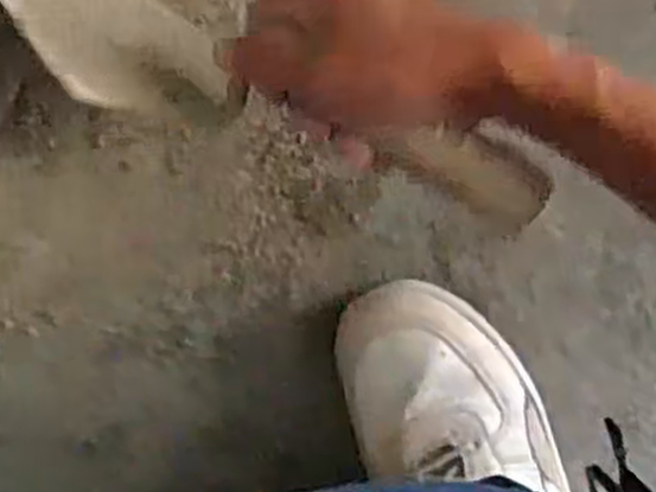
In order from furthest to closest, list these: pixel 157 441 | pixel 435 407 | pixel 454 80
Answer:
pixel 157 441 > pixel 435 407 > pixel 454 80

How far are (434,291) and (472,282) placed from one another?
0.04 m

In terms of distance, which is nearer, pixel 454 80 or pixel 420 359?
pixel 454 80

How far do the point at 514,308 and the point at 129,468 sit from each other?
243 mm

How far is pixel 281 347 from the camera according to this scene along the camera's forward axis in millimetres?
555

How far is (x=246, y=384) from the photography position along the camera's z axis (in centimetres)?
55.9

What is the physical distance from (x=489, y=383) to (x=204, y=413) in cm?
16.6

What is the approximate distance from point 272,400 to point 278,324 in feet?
0.15

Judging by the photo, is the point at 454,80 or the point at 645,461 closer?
the point at 454,80

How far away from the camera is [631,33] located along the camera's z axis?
530 millimetres

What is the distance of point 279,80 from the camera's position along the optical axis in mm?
411

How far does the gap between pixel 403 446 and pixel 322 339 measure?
8.0 cm

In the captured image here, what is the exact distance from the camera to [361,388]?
1.703 feet

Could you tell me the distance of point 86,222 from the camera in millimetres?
544

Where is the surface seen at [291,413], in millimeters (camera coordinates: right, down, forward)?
(-21, 96, 558)

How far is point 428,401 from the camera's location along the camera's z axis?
1.680 feet

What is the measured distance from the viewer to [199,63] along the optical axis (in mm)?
493

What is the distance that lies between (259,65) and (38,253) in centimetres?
20.7

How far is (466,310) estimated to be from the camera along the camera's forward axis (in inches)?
20.67

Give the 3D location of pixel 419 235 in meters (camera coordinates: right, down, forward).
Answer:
(0.052, -0.006, 0.548)

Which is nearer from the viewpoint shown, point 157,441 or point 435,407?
point 435,407

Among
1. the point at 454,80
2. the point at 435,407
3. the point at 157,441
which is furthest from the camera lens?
the point at 157,441

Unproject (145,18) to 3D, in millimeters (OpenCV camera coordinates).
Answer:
(-94, -117, 481)
